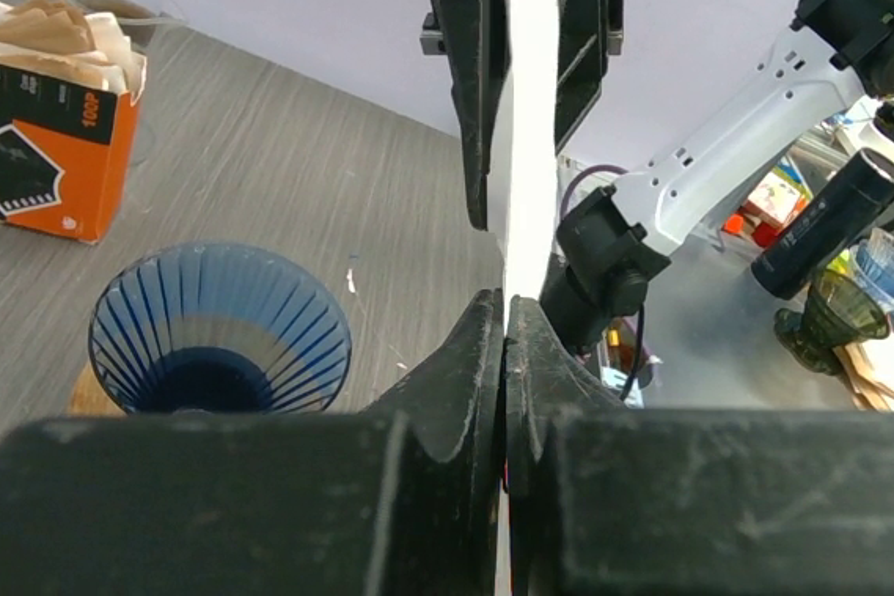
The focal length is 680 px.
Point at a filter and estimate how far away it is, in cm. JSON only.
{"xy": [220, 337], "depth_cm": 30.8}
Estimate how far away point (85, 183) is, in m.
0.450
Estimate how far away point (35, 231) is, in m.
0.472
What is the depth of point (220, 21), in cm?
75.1
